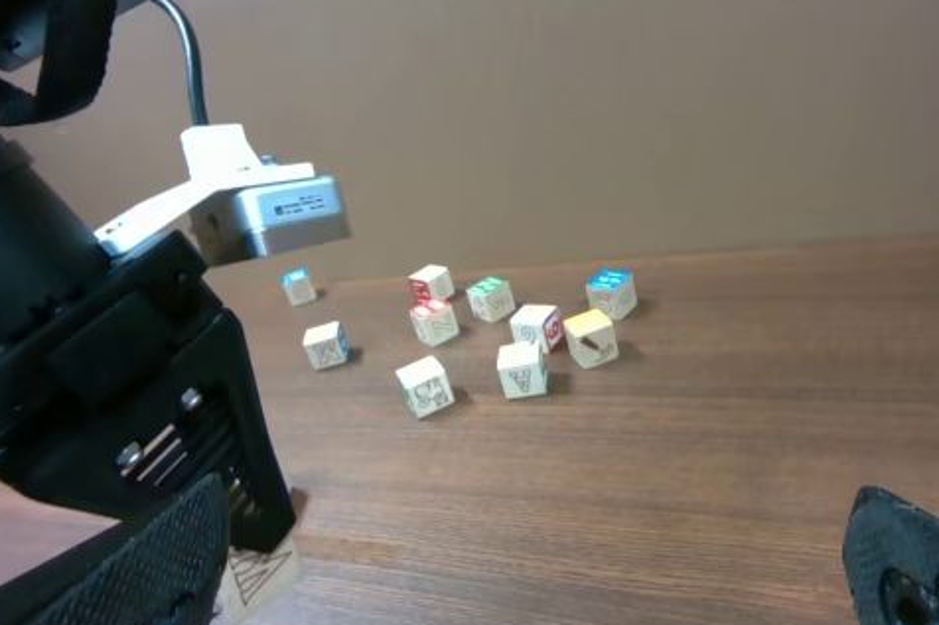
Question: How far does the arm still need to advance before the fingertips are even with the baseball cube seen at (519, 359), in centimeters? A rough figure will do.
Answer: Close to 32 centimeters.

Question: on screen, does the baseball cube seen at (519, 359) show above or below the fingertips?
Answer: The baseball cube seen at (519, 359) appears above the fingertips in the image.

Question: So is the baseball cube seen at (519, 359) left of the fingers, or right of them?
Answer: Hmm, left.

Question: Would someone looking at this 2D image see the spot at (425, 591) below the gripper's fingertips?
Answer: Yes.

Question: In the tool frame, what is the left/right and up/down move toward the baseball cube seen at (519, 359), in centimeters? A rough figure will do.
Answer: Move the gripper 2 centimeters left and 17 centimeters down.

